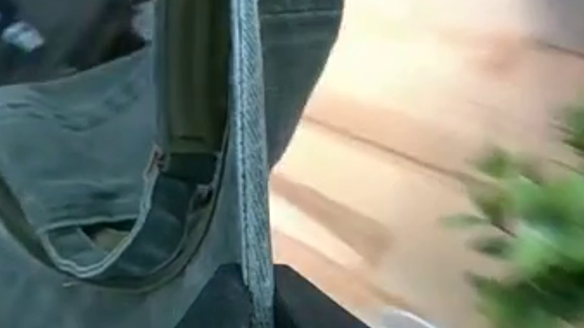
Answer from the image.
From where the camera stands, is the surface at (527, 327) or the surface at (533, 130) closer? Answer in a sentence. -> When the surface at (527, 327) and the surface at (533, 130) are compared by distance to the camera, the closer is the surface at (527, 327).
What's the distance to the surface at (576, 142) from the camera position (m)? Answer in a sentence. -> Seen from the camera, the surface at (576, 142) lies at a depth of 0.297 m.
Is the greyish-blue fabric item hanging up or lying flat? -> It looks like it is hanging up in front of the gripper.
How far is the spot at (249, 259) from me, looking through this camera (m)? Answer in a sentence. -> The camera is separated from the spot at (249, 259) by 0.094 m.
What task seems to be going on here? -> Handling a hat with a gripper
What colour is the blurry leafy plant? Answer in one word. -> Green
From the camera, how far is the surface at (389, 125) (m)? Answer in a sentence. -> The camera is separated from the surface at (389, 125) by 0.473 m.
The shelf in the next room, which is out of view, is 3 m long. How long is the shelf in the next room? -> 3 m
